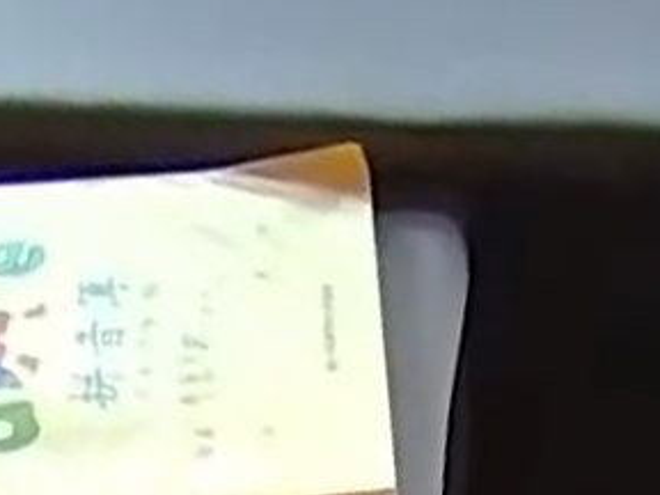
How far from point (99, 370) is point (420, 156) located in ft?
0.430

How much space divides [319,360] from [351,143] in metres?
0.082

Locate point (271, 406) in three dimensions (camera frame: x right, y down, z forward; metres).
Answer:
(-0.016, 0.042, 0.455)

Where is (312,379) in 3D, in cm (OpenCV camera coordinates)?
(-0.5, 3.6, 46.6)

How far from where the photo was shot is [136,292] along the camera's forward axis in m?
0.498

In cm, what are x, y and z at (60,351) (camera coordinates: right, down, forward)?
(-7.5, 2.9, 47.7)

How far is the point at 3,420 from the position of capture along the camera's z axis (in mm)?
457

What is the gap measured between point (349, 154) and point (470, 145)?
0.041 metres

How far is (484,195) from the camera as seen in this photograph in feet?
1.804

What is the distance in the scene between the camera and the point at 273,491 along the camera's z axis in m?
0.433

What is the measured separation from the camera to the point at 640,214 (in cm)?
55.3

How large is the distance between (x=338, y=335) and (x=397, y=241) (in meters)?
0.057

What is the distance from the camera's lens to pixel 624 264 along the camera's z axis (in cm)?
57.8

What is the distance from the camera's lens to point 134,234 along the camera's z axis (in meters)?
0.513

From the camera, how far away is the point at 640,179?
0.540m

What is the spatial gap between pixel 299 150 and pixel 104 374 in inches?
4.04

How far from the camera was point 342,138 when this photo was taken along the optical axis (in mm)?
533
